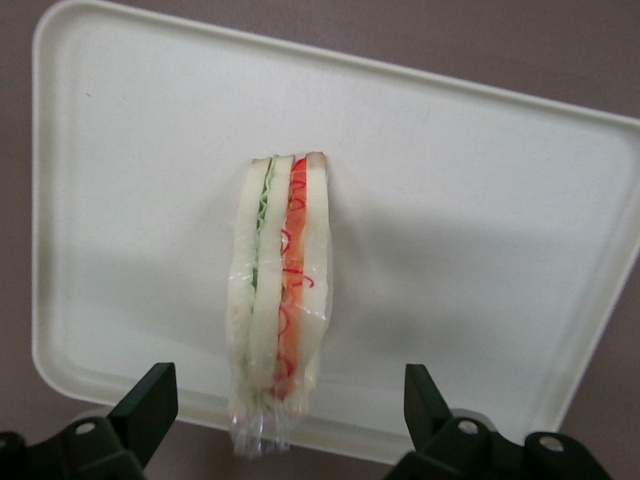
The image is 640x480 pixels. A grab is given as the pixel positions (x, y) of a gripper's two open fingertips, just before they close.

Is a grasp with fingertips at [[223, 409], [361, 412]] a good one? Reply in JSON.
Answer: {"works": false, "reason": "off_balance"}

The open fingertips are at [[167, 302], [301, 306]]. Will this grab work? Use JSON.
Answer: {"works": false, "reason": "finger_hits_object"}

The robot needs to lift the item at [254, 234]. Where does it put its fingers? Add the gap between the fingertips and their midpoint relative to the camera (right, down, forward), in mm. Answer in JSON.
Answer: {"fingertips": [[217, 300], [354, 299]], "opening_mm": 70, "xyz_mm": [-19, 28, 198]}

